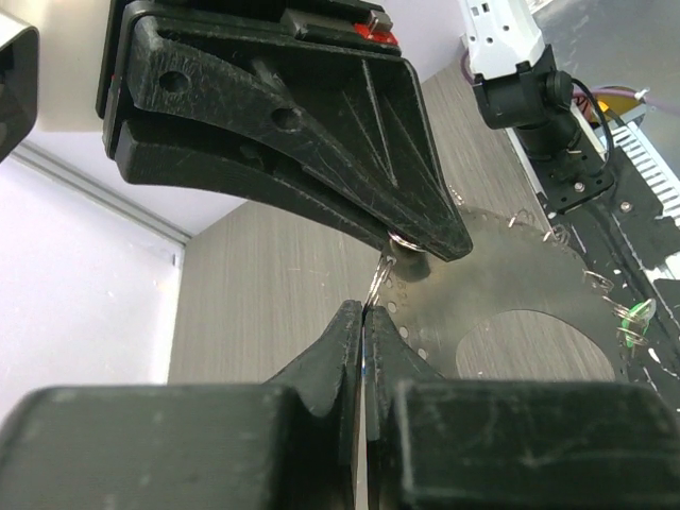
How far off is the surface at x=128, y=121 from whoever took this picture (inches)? about 5.7 inches
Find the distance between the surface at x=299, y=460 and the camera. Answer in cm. about 4.5 centimeters
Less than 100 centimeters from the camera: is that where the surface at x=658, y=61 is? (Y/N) Y
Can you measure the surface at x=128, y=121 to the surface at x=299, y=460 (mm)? about 133 millimeters
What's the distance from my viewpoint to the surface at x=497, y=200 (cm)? about 57.0 centimeters
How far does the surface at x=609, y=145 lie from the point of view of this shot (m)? about 0.463 meters
